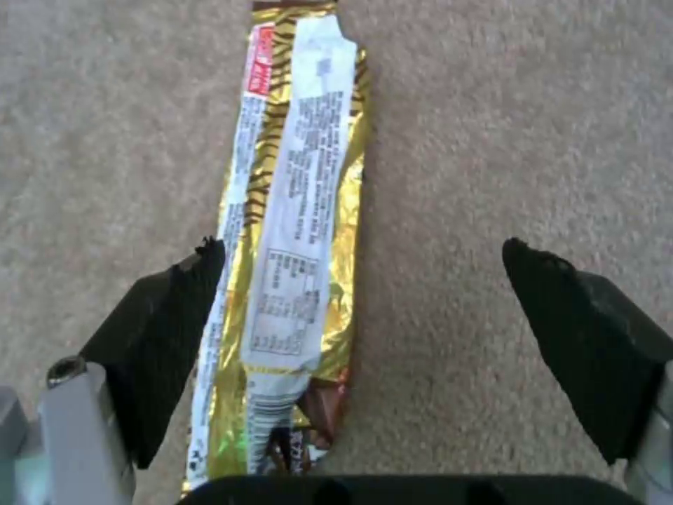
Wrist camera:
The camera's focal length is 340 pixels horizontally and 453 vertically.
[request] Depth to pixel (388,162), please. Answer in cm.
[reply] Estimated at 17.6 centimeters.
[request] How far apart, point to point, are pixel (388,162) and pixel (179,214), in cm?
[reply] Straight line: 11.2 centimeters.
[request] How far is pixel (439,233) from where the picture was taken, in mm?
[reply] 166 millimeters from the camera.
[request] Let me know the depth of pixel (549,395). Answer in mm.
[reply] It's roughly 148 millimeters from the lens.
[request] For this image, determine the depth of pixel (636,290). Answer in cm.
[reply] I'd estimate 15.2 centimeters.
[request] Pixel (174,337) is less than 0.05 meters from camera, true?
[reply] No
